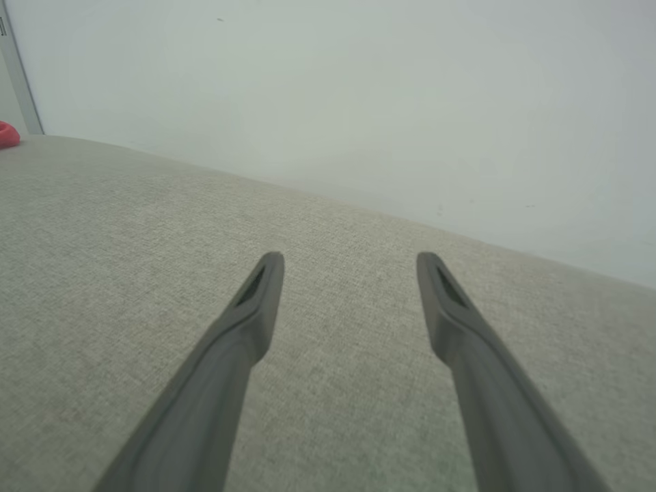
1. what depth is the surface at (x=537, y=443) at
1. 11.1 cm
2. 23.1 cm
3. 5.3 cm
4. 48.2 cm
3
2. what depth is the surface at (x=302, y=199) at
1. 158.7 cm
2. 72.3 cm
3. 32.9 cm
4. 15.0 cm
3
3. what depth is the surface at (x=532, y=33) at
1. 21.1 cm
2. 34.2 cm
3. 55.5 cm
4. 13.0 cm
2
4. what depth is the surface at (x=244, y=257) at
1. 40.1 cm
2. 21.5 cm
2
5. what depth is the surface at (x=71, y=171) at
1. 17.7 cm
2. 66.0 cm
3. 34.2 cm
3
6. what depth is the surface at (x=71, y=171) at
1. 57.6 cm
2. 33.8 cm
2
